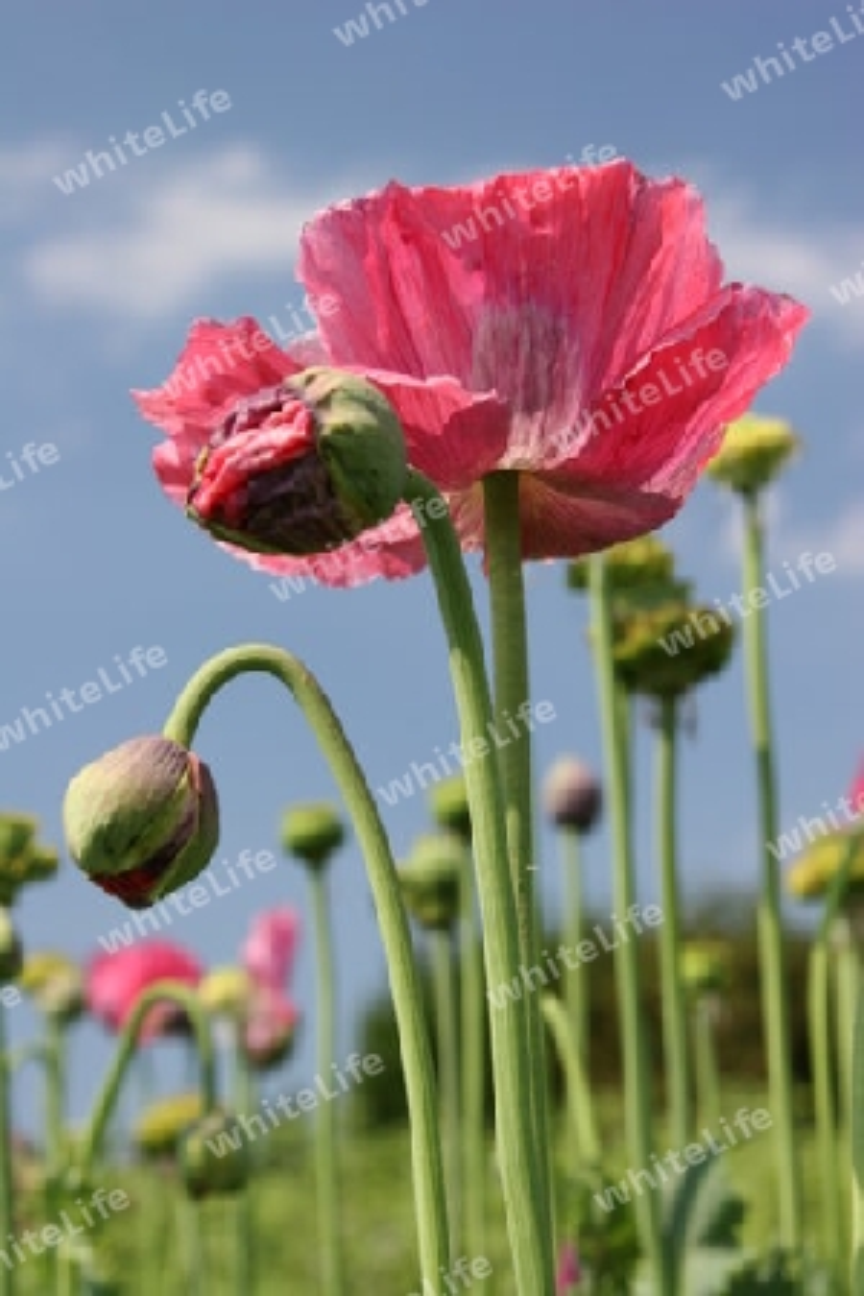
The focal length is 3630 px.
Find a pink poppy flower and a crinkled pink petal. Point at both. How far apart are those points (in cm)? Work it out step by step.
Pink poppy flower: at (505, 358), depth: about 58.9 cm
Crinkled pink petal: at (514, 277), depth: about 58.9 cm
Difference in the image plane: about 1.3 cm
Depth difference = 58.9 - 58.9 = 0.0 cm
Straight-line distance = sqrt(difference in the image plane^2 + depth difference^2) = sqrt(1.3^2 + 0.0^2) = 1.3 cm
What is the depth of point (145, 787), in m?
0.556
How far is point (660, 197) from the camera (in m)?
0.599
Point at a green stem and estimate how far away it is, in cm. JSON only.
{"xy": [519, 773], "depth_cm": 56.3}
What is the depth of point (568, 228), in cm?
58.4
